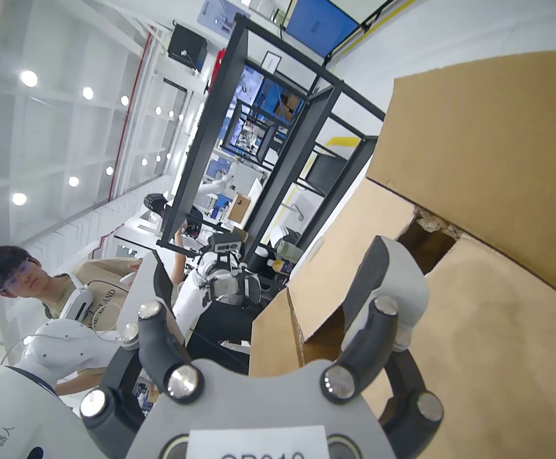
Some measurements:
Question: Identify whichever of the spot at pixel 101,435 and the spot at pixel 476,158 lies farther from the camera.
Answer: spot at pixel 476,158

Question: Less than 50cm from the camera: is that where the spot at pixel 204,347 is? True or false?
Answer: False

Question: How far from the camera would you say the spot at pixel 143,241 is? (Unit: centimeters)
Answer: 474.1

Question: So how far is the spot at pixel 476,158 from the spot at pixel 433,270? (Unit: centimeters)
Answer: 8.7

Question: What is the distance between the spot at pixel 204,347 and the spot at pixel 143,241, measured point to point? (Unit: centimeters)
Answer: 474.5

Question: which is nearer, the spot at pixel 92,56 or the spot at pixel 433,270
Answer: spot at pixel 433,270

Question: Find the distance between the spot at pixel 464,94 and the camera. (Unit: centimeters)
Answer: 14.9

